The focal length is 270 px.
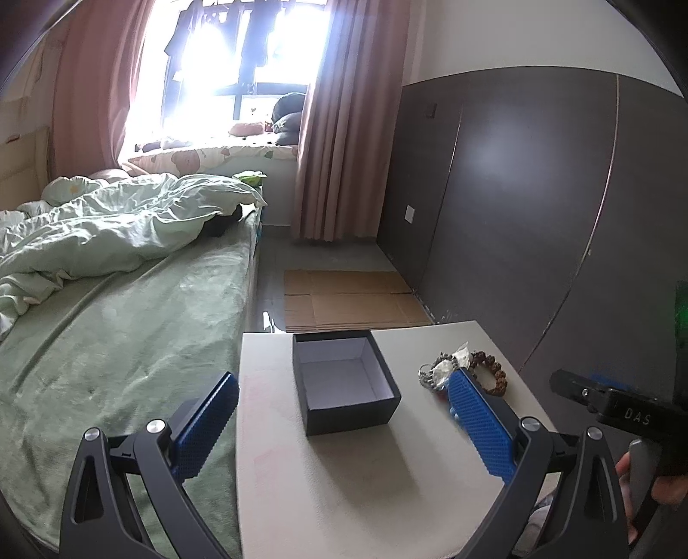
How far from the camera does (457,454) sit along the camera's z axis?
264 mm

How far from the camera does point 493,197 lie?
81.9 centimetres

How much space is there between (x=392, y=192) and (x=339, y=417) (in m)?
1.64

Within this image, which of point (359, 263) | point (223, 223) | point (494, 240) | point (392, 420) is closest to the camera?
point (392, 420)

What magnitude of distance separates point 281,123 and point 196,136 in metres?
0.88

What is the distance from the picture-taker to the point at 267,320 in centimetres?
111.2

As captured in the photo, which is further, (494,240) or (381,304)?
(381,304)

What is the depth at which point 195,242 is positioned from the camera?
65.3cm

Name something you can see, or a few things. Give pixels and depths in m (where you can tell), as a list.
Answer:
- green cover [107, 335]
- dark panelled wall [538, 216]: 0.636 m

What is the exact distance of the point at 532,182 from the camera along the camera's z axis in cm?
63.3

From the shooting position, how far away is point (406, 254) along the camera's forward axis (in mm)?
1520

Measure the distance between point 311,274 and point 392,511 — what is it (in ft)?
4.41

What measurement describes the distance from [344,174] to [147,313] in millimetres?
1443

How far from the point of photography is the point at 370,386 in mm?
347

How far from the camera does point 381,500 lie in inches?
8.41

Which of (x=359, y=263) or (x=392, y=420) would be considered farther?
(x=359, y=263)

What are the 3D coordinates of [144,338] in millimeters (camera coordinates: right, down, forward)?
(-329, 73, 341)

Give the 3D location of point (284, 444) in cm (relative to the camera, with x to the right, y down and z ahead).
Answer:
(-6.8, 16.9, 25.8)
